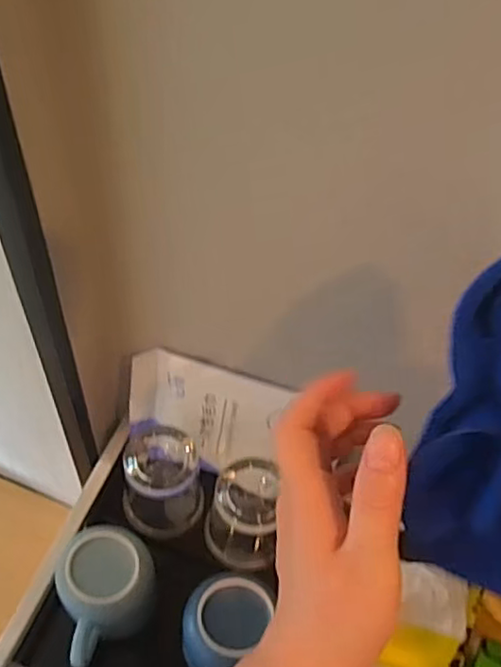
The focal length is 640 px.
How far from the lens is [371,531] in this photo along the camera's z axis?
0.253 metres

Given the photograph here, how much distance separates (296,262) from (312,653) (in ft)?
1.145

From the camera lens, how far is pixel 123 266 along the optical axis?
490 mm

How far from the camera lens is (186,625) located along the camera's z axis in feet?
1.558

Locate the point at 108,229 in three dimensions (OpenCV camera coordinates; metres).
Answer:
(-0.100, -0.067, 0.463)

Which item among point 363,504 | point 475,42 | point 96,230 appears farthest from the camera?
point 475,42

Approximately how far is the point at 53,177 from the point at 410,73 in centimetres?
26.5

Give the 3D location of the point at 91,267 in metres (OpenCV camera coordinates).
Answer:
(-0.119, -0.044, 0.485)

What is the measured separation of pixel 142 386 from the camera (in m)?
0.565

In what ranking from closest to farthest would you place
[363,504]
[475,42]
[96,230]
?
[363,504] → [96,230] → [475,42]

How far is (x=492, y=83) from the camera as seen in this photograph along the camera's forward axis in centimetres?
51.6

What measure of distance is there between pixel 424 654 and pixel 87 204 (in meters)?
0.436

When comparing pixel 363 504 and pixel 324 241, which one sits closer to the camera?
pixel 363 504

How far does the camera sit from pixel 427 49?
51.8 centimetres

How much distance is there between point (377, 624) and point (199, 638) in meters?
0.258

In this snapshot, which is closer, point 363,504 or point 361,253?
point 363,504

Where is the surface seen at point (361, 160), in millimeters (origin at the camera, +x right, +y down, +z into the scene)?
(79, -121, 543)

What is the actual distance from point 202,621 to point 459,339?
0.310m

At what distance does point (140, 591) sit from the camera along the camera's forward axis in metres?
0.486

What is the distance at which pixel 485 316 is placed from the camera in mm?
286

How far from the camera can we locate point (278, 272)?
0.547 meters

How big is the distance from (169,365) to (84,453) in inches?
5.57
